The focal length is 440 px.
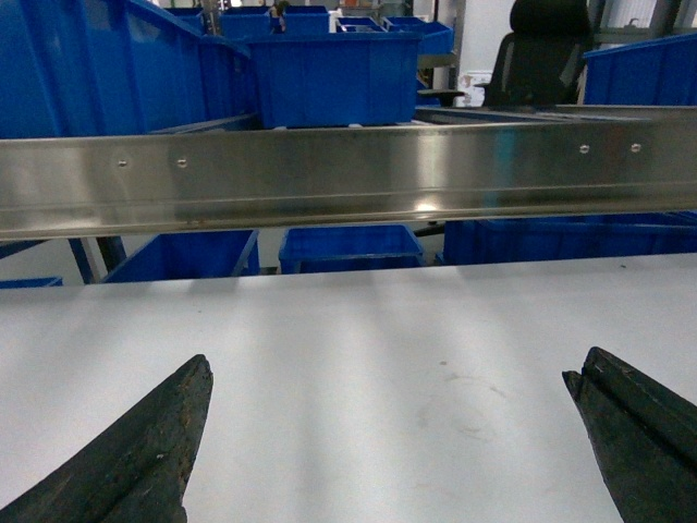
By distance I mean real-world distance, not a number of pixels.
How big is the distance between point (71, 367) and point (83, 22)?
32.3cm

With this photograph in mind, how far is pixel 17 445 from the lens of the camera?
1.091 feet

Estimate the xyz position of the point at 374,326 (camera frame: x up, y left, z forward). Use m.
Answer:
(-0.056, -0.016, 0.453)

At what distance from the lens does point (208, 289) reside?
0.518m

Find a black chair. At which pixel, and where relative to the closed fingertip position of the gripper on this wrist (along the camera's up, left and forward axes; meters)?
(539, 48), offset (0.846, -0.655, 1.506)

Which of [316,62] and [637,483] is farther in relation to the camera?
[316,62]

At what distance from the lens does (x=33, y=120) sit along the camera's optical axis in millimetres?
418

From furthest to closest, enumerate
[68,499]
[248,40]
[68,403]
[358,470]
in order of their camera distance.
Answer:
[248,40]
[68,403]
[358,470]
[68,499]

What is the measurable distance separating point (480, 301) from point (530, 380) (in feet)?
0.416

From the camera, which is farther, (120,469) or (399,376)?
(399,376)

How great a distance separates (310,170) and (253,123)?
0.516 m

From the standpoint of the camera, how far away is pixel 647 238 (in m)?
0.845

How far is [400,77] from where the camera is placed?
874 mm

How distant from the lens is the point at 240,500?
11.38 inches

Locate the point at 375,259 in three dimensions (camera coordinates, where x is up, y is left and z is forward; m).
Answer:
(0.032, -0.043, 1.166)

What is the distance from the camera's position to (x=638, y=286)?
0.519 metres

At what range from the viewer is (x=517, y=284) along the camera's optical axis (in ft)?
1.707

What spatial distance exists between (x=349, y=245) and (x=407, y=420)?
1.140 meters
